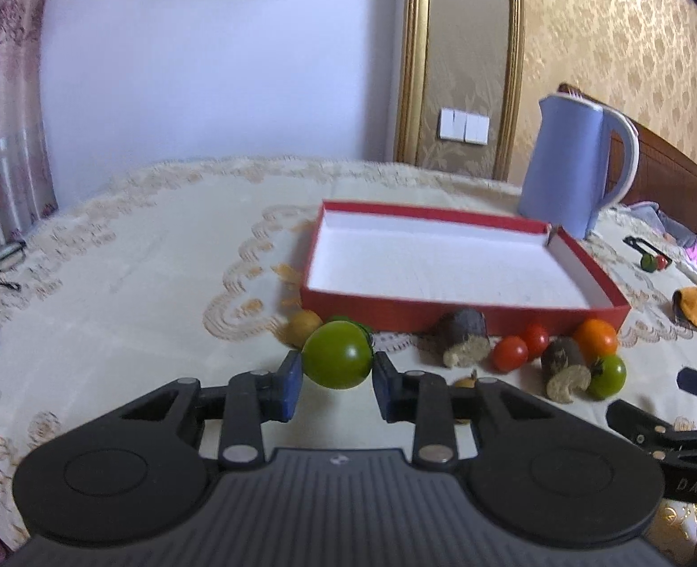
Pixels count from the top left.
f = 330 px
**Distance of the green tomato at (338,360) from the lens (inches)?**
5.6 inches

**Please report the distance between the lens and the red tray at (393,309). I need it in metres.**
0.234 metres

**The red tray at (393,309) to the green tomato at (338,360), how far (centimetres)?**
9.9 centimetres

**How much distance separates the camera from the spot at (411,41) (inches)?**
28.9 inches

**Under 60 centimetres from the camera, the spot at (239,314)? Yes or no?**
Yes

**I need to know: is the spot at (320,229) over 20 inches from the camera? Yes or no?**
No

